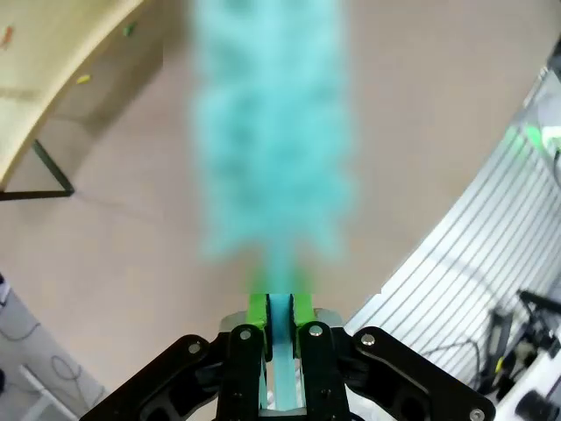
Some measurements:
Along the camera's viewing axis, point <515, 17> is 39.0 centimeters out.
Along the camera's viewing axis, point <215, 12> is 9.7 centimeters out.
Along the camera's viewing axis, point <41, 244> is 37.2 centimeters out.
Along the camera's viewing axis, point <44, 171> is 36.3 centimeters out.
